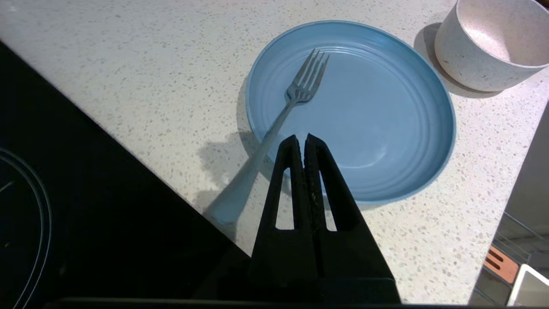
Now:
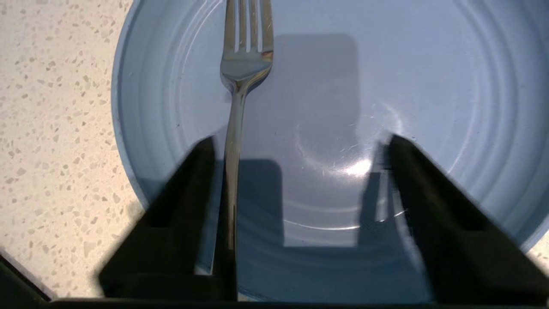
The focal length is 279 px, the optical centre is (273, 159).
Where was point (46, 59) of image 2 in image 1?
[192, 74]
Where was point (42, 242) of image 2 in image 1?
[182, 167]
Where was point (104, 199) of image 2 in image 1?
[220, 150]
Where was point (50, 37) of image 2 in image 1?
[196, 63]
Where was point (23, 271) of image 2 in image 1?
[169, 182]
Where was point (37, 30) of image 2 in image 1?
[189, 59]
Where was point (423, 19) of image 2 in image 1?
[390, 90]
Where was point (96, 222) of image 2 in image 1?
[215, 162]
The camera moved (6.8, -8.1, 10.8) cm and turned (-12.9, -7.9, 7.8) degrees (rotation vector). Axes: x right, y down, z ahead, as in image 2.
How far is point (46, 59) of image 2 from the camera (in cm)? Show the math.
Match in image 1: (192, 74)
Lens distortion: small
Corrected for the turn = (192, 74) rotated by (12.9, 7.9, -7.8) degrees = (211, 14)
Parallax in x = 211 - 46 = 165 px
Pixels from centre = 211 - 273 = -62 px
Depth = (focal length * move right - pixels from centre * move ahead) / parallax = (279 * 6.8 - (-62) * 10.8) / 165 = (1897.2 - (-669.6)) / 165 = 2566.8 / 165 = 15.6 cm
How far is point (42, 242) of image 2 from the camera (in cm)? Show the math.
Match in image 1: (182, 167)
Lens distortion: small
Corrected for the turn = (182, 167) rotated by (12.9, 7.9, -7.8) degrees = (220, 114)
Parallax in x = 220 - 42 = 178 px
Pixels from centre = 220 - 273 = -53 px
Depth = (focal length * move right - pixels from centre * move ahead) / parallax = (279 * 6.8 - (-53) * 10.8) / 178 = (1897.2 - (-572.4)) / 178 = 2469.6 / 178 = 13.9 cm
